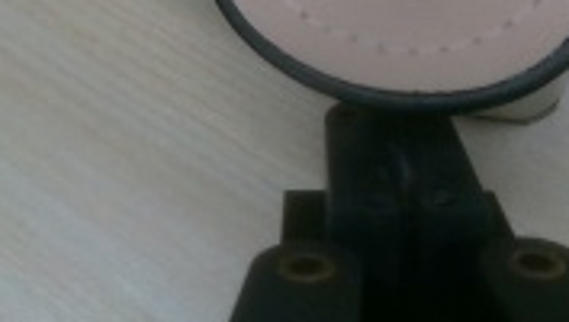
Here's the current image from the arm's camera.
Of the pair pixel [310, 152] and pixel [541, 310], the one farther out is pixel [310, 152].
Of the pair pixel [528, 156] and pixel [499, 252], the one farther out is pixel [528, 156].
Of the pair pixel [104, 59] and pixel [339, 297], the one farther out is pixel [104, 59].
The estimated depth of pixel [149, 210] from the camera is 137 millimeters.
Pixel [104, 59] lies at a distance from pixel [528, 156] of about 82 millimeters.
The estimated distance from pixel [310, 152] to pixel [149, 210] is 33 millimeters.
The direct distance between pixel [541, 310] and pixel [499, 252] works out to 10 millimeters.
